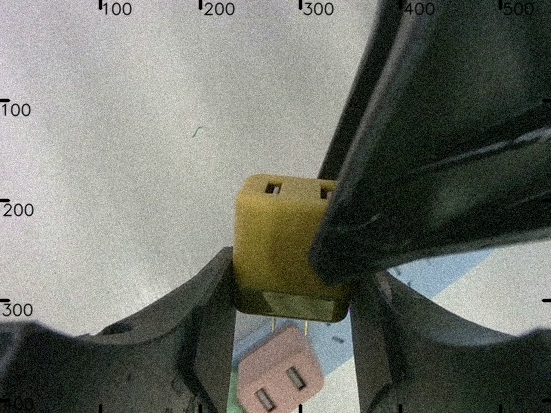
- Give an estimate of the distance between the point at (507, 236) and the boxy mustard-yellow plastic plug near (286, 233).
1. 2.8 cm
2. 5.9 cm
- 2
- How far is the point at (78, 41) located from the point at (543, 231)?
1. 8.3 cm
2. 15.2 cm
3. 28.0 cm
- 3
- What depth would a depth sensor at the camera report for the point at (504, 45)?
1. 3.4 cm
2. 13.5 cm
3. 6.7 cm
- 3
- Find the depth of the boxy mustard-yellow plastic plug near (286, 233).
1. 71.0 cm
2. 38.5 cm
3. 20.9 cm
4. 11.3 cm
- 4
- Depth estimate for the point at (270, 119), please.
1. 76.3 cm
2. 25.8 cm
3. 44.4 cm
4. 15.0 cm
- 2
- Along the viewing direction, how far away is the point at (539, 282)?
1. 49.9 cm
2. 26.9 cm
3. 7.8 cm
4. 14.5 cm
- 2
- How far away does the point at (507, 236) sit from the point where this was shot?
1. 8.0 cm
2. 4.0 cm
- 1
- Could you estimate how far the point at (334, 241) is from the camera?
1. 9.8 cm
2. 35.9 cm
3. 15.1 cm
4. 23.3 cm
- 1
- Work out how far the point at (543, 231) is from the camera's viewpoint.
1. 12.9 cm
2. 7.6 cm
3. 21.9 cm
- 2
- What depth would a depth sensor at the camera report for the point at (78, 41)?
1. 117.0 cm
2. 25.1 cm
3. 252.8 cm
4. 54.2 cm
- 2
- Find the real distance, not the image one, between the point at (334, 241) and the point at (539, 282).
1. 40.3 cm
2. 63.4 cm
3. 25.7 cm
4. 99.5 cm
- 3
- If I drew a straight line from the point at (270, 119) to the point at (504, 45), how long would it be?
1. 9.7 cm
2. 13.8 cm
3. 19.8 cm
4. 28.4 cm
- 3
